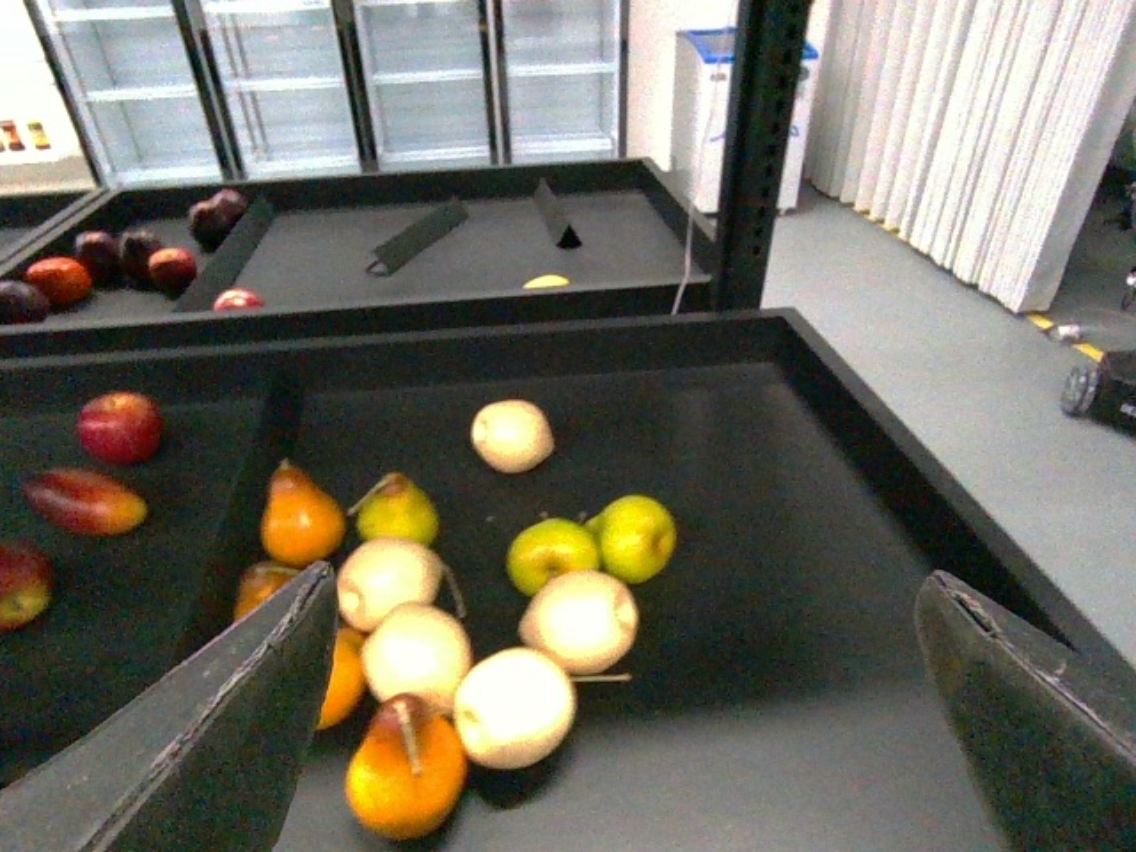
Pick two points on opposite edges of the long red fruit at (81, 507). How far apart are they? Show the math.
Physical span ≈ 6.1 cm
Endpoints: (75, 531), (92, 473)
Span in the image = sqrt((92 - 75)^2 + (531 - 473)^2) = 60 px
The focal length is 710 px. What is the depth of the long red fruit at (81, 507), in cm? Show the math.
Distance from the camera = focal length * physical span / span in the image = 710 * 6.1 / 60 = 72.2 cm
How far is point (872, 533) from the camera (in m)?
0.703
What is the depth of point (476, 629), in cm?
60.3
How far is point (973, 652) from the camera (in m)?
0.087
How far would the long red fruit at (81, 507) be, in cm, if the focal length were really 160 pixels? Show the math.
Distance from the camera = focal length * physical span / span in the image = 160 * 6.1 / 60 = 16.3 cm
